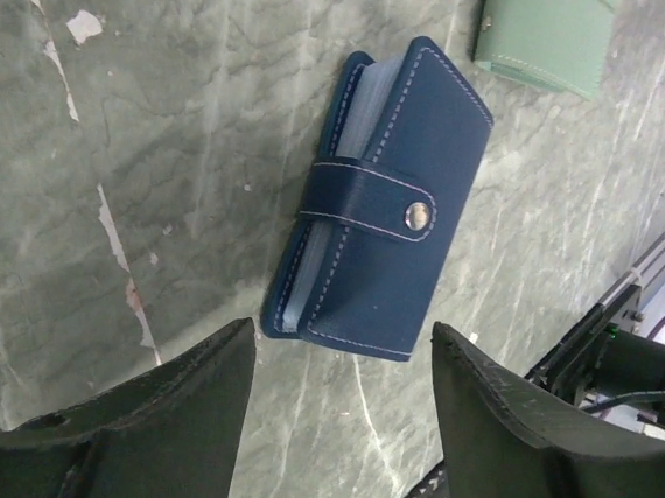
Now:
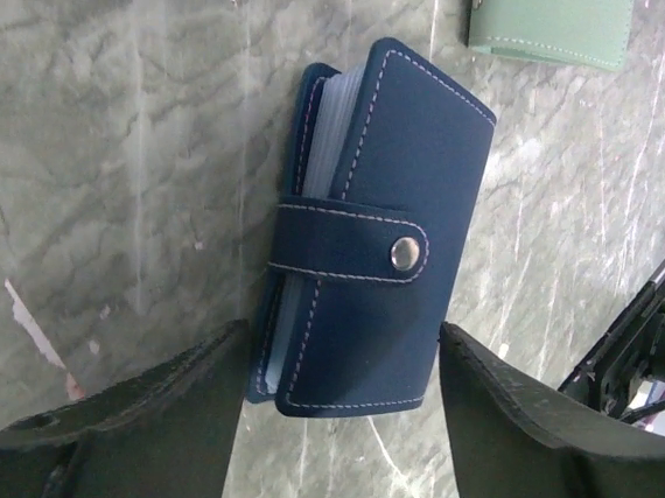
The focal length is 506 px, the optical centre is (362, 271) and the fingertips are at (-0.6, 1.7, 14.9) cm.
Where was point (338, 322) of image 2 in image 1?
[356, 268]
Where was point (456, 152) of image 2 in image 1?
[462, 143]
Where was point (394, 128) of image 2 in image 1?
[420, 112]
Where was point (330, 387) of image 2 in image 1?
[343, 324]
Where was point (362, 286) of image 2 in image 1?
[380, 238]
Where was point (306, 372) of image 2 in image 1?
[327, 305]
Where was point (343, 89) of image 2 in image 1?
[381, 74]
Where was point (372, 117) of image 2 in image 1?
[406, 98]
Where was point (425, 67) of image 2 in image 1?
[448, 66]
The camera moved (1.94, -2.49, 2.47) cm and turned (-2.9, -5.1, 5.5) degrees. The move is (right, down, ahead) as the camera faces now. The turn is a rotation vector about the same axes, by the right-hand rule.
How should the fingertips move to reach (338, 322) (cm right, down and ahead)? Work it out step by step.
Match in image 1: (356, 268)
Lens distortion: small
Without the rotation = (356, 268) rotated by (2.9, 5.1, -5.5) degrees = (400, 241)
Disparity in y = 241 - 322 = -81 px
Pixels from centre = 241 - 271 = -30 px
Depth = (focal length * move down - pixels from centre * move ahead) / disparity = (506 * (-2.49) - (-30) * 2.47) / (-81) = (-1259.94 - (-74.1)) / (-81) = -1185.84 / (-81) = 14.6 cm
Right of the camera = (x - centre x) * depth / focal length = (338 - 362) * 14.6 / 506 = -0.7 cm
Down from the camera = (y - centre y) * depth / focal length = (322 - 271) * 14.6 / 506 = 1.5 cm
From the fingertips = (right, down, depth) - fingertips = (-0.7, 1.5, 14.6) - (-0.6, 1.7, 14.9) = (-0.1, -0.2, -0.3) cm
Between the fingers? yes
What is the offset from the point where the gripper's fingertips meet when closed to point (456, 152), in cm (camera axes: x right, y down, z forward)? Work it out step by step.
Match in image 1: (462, 143)
Lens distortion: small
Without the rotation = (462, 143) rotated by (2.9, 5.1, -5.5) degrees = (497, 101)
Disparity in y = 101 - 152 = -51 px
Pixels from centre = 101 - 271 = -170 px
Depth = (focal length * move down - pixels from centre * move ahead) / disparity = (506 * (-2.49) - (-170) * 2.47) / (-51) = (-1259.94 - (-419.9)) / (-51) = -840.04 / (-51) = 16.5 cm
Right of the camera = (x - centre x) * depth / focal length = (456 - 362) * 16.5 / 506 = 3.1 cm
Down from the camera = (y - centre y) * depth / focal length = (152 - 271) * 16.5 / 506 = -3.9 cm
From the fingertips = (right, down, depth) - fingertips = (3.1, -3.9, 16.5) - (-0.6, 1.7, 14.9) = (3.7, -5.6, 1.6) cm
Between the fingers? no
